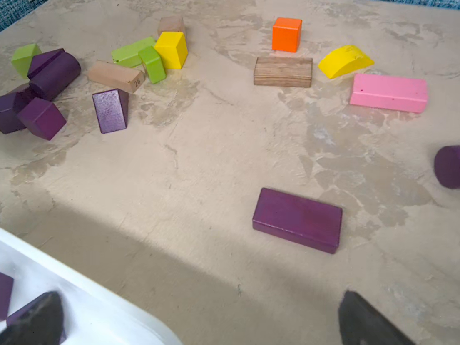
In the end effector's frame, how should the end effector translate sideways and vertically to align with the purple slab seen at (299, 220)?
right 6.9 cm, down 4.3 cm
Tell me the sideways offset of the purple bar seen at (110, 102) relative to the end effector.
left 10.0 cm
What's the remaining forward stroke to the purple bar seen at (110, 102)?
22.9 cm
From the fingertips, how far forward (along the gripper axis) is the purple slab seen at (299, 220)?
9.9 cm
